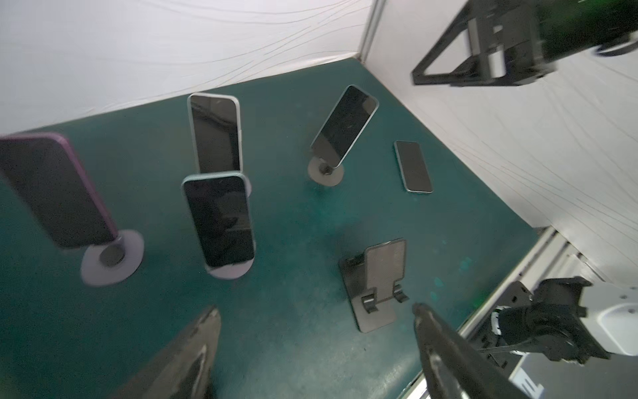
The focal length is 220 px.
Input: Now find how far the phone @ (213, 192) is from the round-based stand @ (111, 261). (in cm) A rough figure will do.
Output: About 24 centimeters
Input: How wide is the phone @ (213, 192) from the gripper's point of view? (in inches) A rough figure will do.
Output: About 3 inches
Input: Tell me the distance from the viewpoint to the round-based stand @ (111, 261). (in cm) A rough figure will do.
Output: About 35 centimeters
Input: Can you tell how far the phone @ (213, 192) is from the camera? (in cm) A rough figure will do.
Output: About 27 centimeters
